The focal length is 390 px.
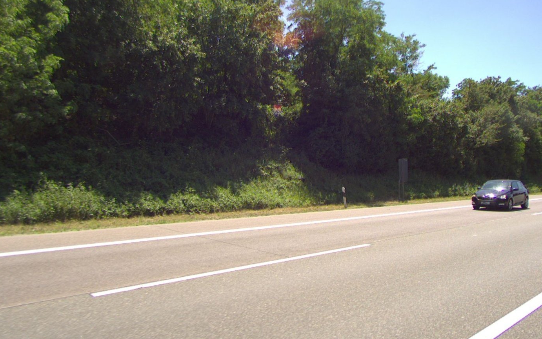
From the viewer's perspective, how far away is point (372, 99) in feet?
96.7

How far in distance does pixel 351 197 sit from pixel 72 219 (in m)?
15.1

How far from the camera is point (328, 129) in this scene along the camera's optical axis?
2676 cm

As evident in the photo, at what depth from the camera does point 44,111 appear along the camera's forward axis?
1476 cm

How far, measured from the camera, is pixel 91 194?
14.3 meters

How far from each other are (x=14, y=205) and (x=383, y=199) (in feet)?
66.3

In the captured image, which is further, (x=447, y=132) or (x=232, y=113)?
(x=447, y=132)

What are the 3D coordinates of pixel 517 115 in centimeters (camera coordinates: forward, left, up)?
(4567, -2856, 604)

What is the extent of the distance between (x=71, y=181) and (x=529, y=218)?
17.2m

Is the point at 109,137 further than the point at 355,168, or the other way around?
the point at 355,168

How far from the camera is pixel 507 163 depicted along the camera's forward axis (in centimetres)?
4614

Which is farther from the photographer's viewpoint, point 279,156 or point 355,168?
point 355,168

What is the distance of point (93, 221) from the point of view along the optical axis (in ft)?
42.3

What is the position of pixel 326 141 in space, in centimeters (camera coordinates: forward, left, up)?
(2651, -372, 184)

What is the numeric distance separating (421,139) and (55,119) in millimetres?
28198

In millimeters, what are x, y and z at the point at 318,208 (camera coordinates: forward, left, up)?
(18451, -2233, -1802)

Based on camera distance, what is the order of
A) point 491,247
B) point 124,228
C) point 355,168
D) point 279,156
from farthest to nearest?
point 355,168 → point 279,156 → point 124,228 → point 491,247

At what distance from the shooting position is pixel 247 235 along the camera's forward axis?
9.98 m

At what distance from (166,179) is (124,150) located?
2307 millimetres

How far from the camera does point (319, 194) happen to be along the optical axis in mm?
21687

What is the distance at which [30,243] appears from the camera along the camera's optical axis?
8.55 m

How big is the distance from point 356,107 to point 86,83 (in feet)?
57.3

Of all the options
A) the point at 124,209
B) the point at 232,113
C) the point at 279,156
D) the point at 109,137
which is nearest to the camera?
the point at 124,209
